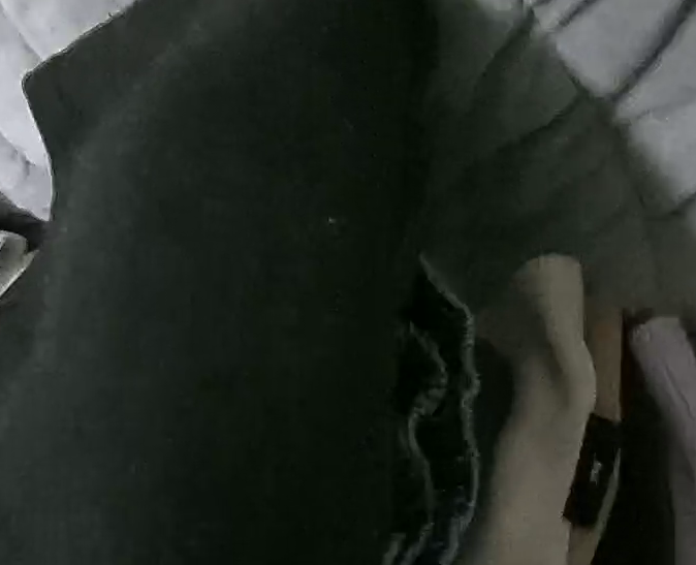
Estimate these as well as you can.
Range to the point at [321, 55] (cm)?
15 cm
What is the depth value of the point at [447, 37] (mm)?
224 mm
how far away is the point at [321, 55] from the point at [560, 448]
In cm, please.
13 cm
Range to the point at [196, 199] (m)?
0.13 m
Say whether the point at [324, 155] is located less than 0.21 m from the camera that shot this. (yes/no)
yes
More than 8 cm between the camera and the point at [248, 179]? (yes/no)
yes
